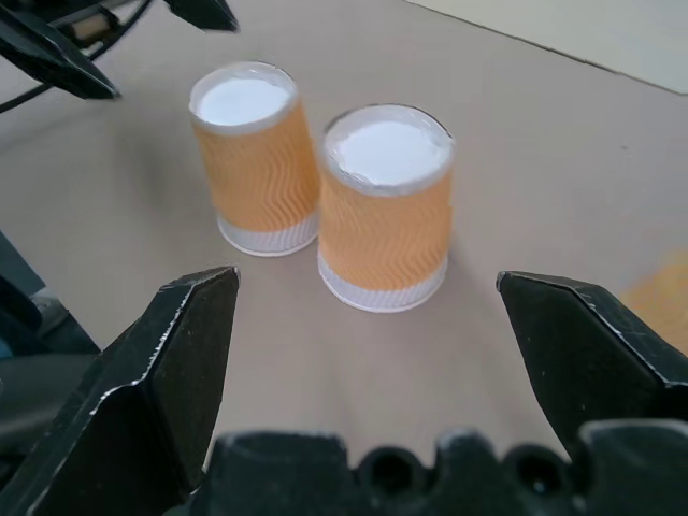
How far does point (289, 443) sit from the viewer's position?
53mm

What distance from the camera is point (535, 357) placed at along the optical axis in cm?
8.8

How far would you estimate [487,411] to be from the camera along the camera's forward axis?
0.19 meters

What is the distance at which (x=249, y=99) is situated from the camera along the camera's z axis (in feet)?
0.66

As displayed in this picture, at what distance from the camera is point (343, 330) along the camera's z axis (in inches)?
8.76

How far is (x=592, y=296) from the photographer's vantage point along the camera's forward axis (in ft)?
0.24

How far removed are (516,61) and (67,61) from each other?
1.083 ft

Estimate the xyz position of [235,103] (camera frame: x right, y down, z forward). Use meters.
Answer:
(-0.048, -0.072, 0.199)

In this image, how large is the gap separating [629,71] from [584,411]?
371 mm

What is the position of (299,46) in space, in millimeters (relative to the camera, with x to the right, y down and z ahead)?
(-36, -192, 388)

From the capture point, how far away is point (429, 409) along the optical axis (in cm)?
19.6

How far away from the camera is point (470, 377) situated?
0.20 metres

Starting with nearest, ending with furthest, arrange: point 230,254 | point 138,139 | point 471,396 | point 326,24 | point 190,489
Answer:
1. point 190,489
2. point 471,396
3. point 230,254
4. point 138,139
5. point 326,24

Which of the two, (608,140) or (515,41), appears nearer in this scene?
(608,140)

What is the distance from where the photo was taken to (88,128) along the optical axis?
0.33 m

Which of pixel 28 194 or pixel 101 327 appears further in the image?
pixel 28 194

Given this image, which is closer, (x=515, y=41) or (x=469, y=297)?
(x=469, y=297)

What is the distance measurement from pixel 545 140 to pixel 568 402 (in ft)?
0.88

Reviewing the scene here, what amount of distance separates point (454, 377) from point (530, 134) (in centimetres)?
19.3

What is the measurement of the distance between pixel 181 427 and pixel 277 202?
0.17m

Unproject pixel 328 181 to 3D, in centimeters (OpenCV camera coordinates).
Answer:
(-0.4, -3.3, 18.6)

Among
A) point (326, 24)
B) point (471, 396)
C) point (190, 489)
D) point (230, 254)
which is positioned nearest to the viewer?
point (190, 489)

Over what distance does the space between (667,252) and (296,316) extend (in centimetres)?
21.2
